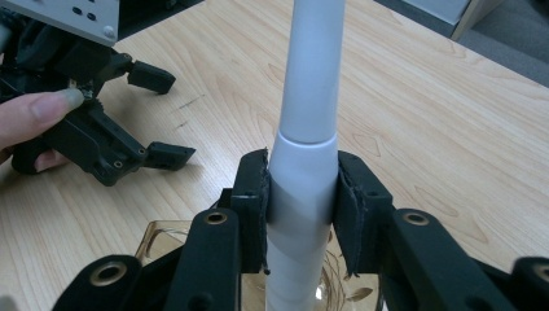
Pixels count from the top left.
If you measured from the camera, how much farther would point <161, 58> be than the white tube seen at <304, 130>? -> 246 mm
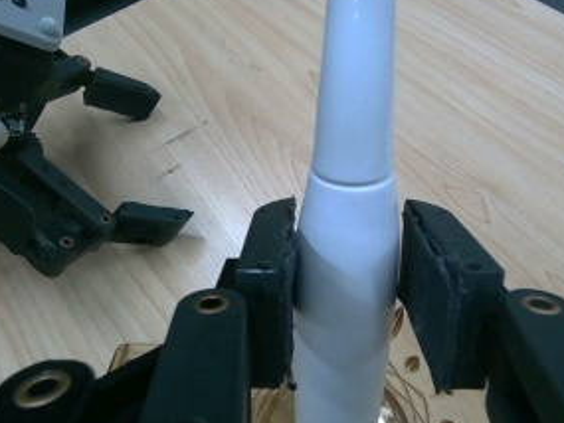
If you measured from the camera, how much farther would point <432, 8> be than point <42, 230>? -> 143 mm
